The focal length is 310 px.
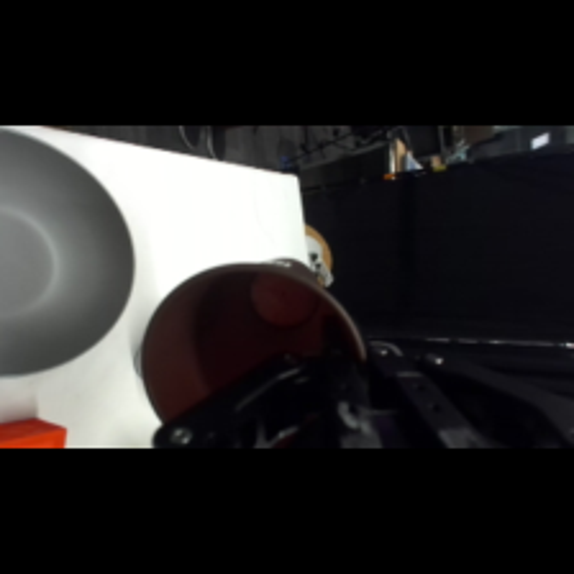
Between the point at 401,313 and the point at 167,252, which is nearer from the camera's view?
the point at 167,252

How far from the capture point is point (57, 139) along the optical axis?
0.296 metres

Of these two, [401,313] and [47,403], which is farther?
[401,313]

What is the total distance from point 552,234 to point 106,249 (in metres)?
1.526

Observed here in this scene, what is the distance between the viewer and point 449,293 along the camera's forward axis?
1406 millimetres

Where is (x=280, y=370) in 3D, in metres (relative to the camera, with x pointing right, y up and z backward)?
(-0.003, -0.028, -0.110)

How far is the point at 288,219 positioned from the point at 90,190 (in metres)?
0.412

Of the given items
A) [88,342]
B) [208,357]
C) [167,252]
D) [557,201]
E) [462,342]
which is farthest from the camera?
[462,342]

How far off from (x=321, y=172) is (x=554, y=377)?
1.388m

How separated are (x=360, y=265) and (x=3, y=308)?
1.429 metres

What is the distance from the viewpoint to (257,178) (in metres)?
0.566

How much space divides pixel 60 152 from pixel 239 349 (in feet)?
0.756

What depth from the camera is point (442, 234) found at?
1366mm

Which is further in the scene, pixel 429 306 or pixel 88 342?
pixel 429 306

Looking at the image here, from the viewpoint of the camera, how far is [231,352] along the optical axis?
0.181 meters

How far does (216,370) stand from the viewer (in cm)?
17.2

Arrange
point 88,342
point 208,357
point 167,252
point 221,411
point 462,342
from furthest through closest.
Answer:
point 462,342 → point 167,252 → point 88,342 → point 208,357 → point 221,411

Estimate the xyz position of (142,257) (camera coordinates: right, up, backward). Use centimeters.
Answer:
(-17.0, 3.9, -36.1)

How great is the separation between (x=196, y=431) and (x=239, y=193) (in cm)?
48.3

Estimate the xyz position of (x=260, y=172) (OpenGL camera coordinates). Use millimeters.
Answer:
(-52, 219, -573)

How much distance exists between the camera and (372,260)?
1.515 metres

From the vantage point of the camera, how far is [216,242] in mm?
466

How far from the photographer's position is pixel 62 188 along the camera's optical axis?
276 mm
